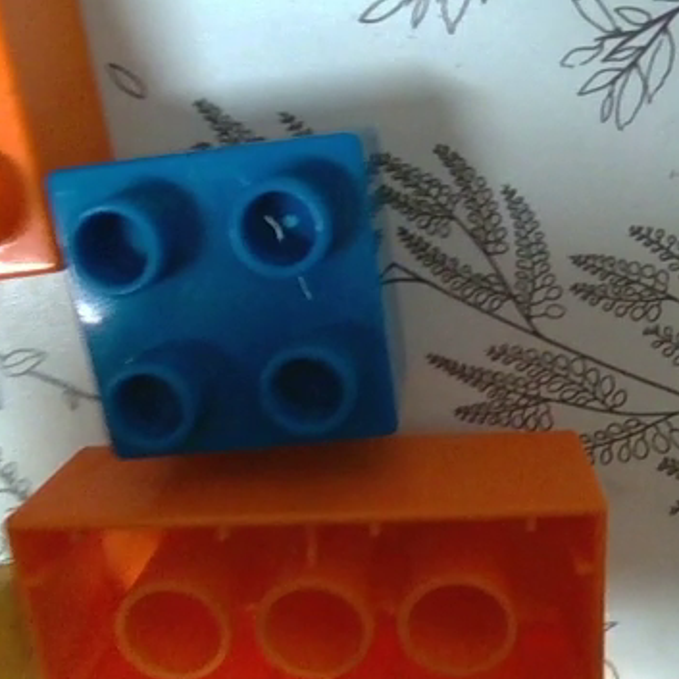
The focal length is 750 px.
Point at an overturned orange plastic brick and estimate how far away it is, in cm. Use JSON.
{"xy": [310, 597], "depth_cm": 8.9}
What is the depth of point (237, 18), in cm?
8.7
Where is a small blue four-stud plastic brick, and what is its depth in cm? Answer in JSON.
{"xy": [233, 293], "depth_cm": 7.5}
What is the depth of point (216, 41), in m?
0.087
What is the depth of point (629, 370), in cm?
9.6
